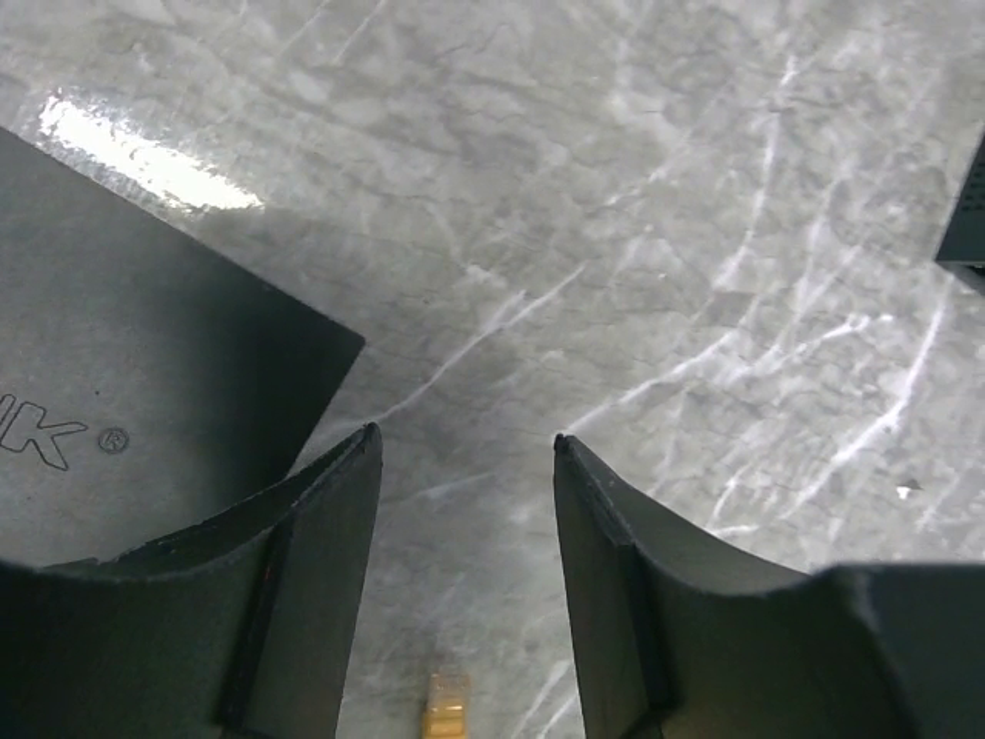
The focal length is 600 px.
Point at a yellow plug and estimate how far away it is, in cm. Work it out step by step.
Position in the image: (447, 715)
Endpoints: (427, 705), (467, 708)
Size in pixels = √((467 − 427)² + (708 − 705)²) = 40 px
True size ≈ 1.3 cm
Distance = focal length × true size / size in pixels = 600 × 1.3 / 40 = 19.5 cm
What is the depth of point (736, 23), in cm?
19.8
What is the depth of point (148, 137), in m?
0.140
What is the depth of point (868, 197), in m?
0.237
